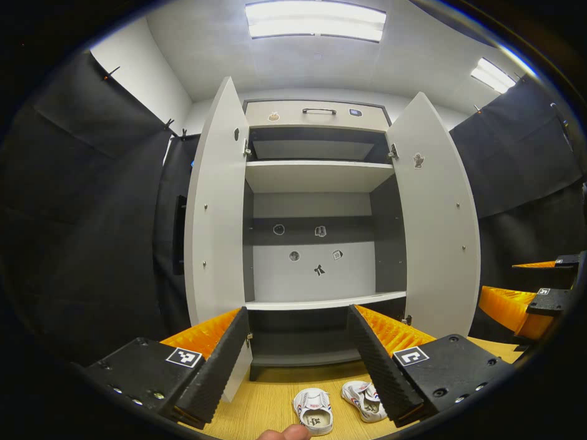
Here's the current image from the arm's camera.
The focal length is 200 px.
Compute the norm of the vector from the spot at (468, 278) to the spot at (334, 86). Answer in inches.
~108.4 in
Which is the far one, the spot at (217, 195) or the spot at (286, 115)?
the spot at (286, 115)
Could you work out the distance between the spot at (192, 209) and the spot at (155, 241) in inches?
~31.3 in
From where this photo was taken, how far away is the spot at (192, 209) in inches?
~10.6 in
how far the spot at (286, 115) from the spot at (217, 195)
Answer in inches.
~19.3 in
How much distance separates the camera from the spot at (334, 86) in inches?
~79.4 in
